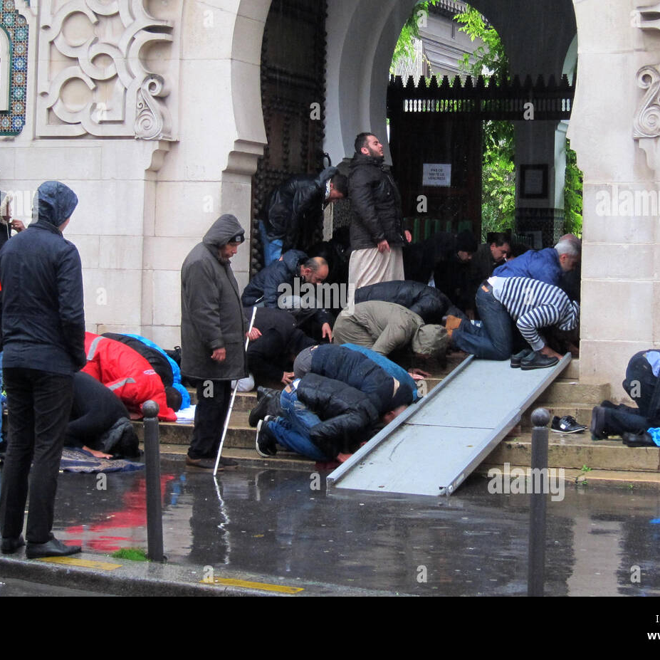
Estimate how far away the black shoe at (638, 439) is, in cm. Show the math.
Edge pixels: (622, 440), (652, 439)
Physical size across the view: about 22.9 cm
Apparent size = sqrt((652 - 622)^2 + (440 - 439)^2) = 30 px
Focal length: about 1270 px
Distance from the camera = focal length * physical size / apparent size = 1270 * 22.9 / 30 = 969.4 cm
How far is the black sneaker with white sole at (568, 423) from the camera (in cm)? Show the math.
Edge pixels: (550, 426), (586, 426)
Physical size across the view: about 29.9 cm
Apparent size = 586 - 550 = 36 px
Distance from the camera = focal length * physical size / apparent size = 1270 * 29.9 / 36 = 1054.8 cm
